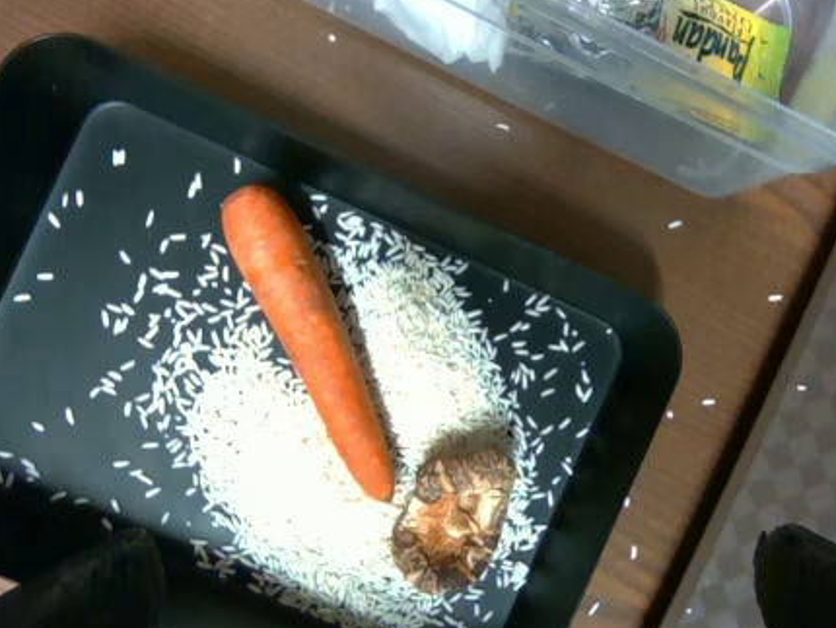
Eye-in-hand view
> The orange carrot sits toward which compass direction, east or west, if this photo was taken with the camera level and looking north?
west
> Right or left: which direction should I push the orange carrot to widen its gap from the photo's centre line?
left
